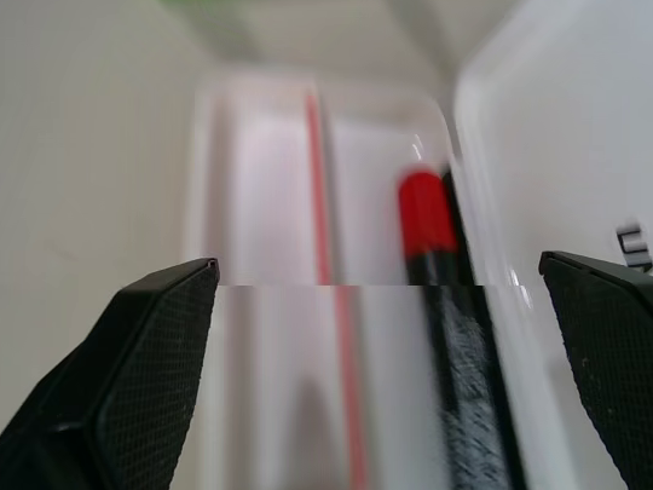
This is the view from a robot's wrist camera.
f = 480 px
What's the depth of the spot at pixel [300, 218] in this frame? roughly 17 cm
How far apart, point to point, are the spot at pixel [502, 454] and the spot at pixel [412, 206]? roughly 9 cm
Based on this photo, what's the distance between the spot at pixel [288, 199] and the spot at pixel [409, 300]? roughly 6 cm
